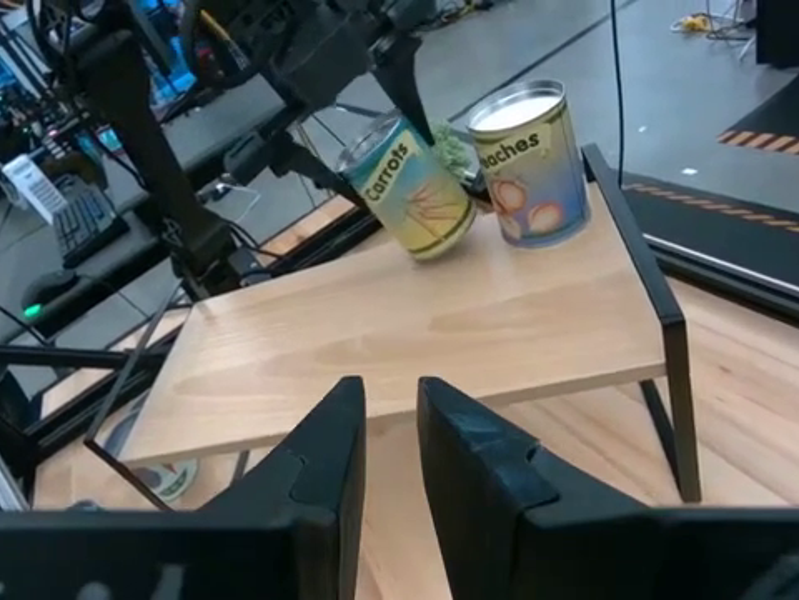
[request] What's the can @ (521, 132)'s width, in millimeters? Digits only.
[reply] 62
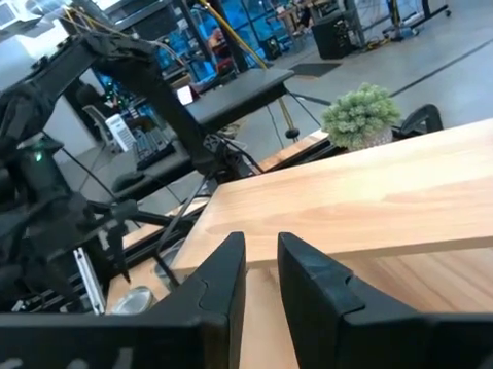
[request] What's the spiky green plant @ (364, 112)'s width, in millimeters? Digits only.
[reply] 104
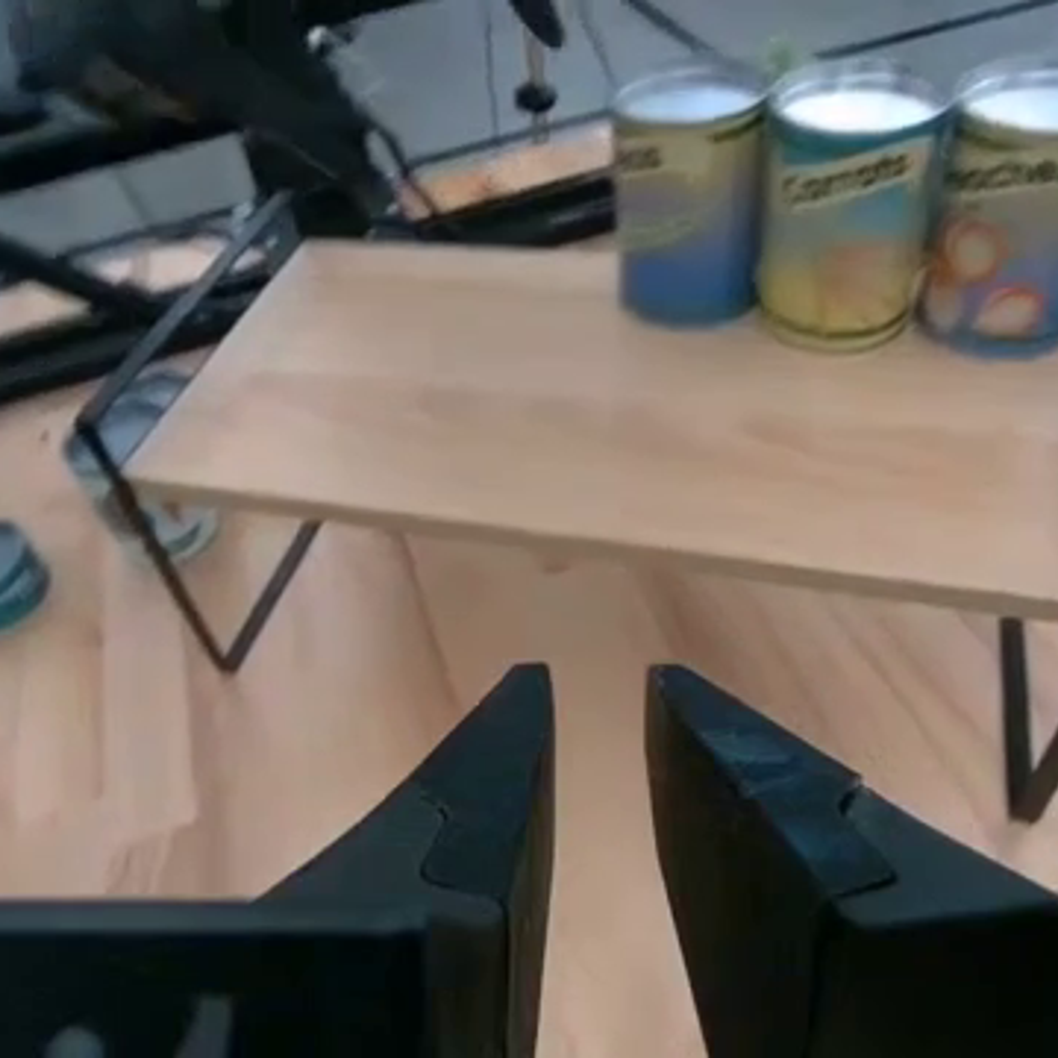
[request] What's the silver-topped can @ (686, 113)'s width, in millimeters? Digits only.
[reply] 59
